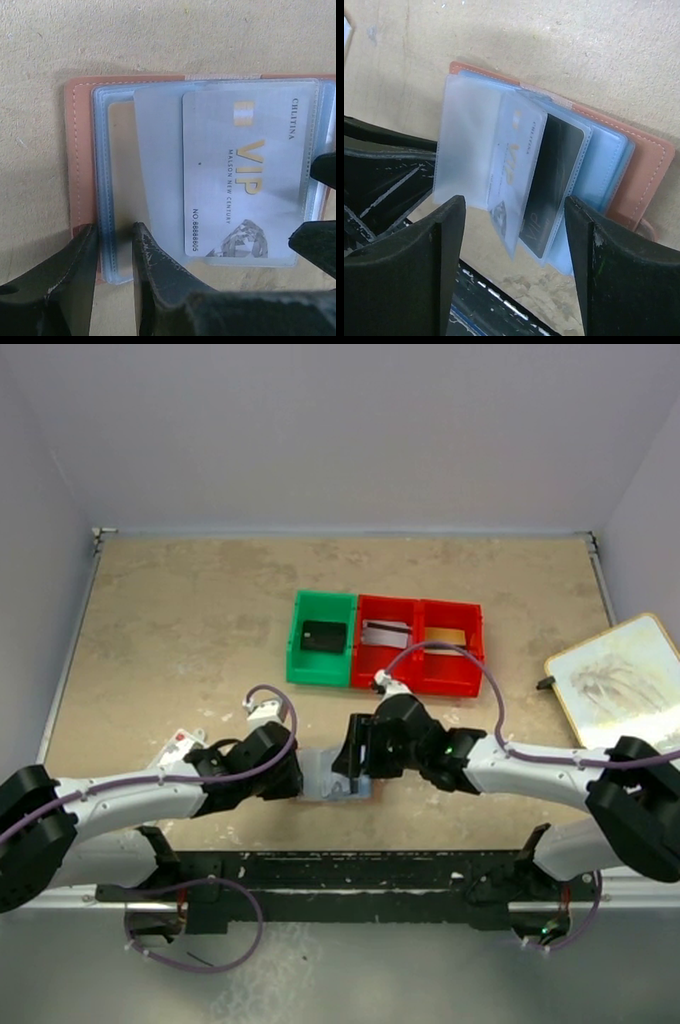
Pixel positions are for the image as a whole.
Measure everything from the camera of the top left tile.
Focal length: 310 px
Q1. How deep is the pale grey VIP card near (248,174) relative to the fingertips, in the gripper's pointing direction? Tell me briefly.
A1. Around 0.023 meters to go.

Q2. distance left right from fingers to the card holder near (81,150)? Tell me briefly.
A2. Just about 0.014 meters left.

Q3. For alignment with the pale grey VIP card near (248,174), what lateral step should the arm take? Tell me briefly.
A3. Close to 0.066 meters right.

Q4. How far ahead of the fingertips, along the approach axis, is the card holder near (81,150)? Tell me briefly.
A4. 0.019 meters in the pointing direction.

